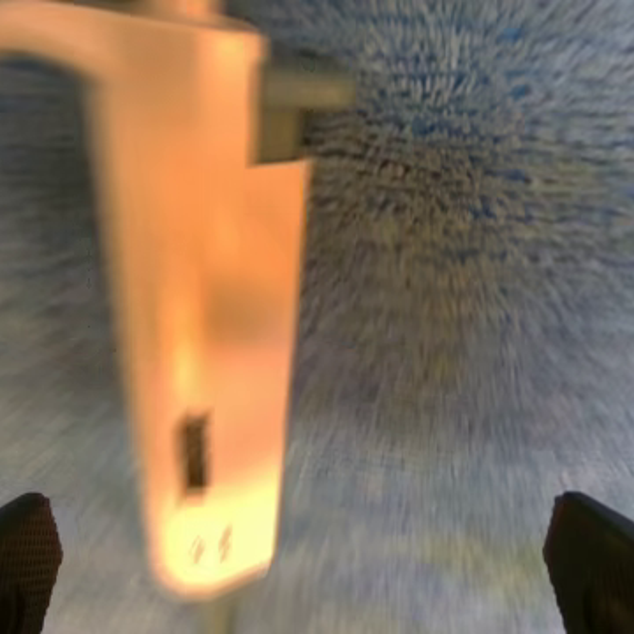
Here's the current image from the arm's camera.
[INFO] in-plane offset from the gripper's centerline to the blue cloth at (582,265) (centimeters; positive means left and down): -5.6, -3.4
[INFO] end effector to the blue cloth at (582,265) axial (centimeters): 4.1
